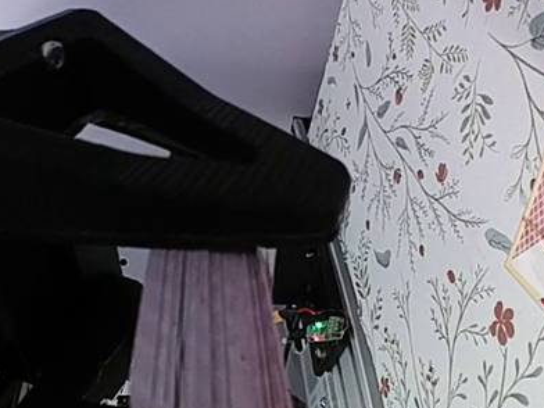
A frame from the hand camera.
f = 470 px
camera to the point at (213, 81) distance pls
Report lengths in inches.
21.8 in
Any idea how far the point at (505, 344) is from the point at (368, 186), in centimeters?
19.1 cm
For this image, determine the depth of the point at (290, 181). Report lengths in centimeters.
7.7 cm
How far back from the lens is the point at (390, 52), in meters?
0.338 m
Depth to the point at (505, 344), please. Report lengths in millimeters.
197 mm
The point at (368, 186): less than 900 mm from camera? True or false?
true
